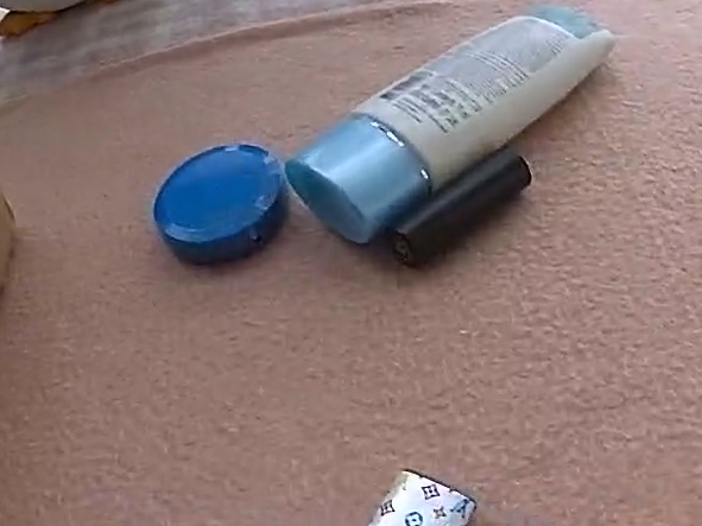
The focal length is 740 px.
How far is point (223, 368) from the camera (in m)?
0.228
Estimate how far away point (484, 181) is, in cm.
22.9
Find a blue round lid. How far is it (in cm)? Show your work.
Pixel: (222, 204)
Opposite edges: (155, 220), (285, 190)
Apparent size = sqrt((285 - 155)**2 + (220 - 190)**2) = 133 px
True size ~ 4.8 cm
Distance from the camera = focal length * true size / apparent size = 740 * 4.8 / 133 = 26.7 cm
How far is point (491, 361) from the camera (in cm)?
21.1
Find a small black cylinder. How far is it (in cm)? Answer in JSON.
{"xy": [499, 178], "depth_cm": 22.9}
